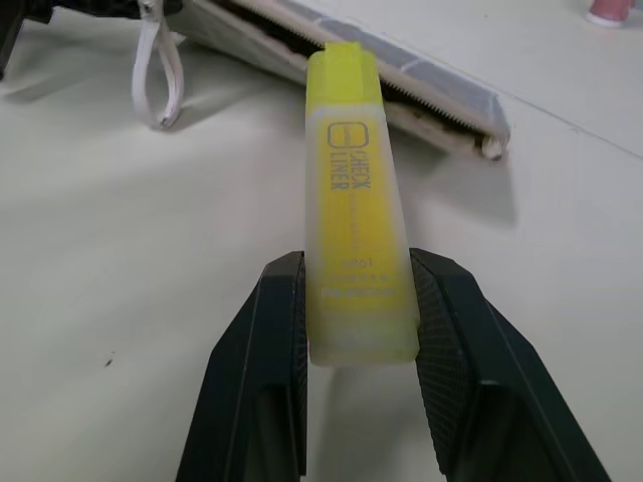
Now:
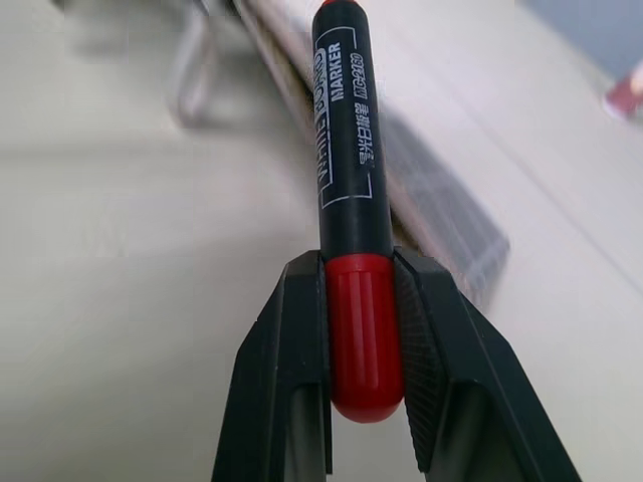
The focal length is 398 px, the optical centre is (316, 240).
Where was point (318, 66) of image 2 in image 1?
moved
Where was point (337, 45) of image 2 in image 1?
moved
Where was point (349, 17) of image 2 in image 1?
moved
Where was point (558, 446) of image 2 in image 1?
on the gripper
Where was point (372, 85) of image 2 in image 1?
moved
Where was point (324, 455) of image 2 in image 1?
on the gripper
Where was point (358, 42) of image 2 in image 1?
moved
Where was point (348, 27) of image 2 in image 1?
moved
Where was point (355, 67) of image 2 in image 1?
moved
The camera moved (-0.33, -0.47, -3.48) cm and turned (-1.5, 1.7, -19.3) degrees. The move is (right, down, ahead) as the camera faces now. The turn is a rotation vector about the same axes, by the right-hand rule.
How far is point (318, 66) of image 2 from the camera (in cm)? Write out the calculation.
In image 1: it moved, so can't triangulate
Depth ≈ 11.0 cm
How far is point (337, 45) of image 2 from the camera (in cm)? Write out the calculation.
In image 1: it moved, so can't triangulate
Depth ≈ 10.9 cm
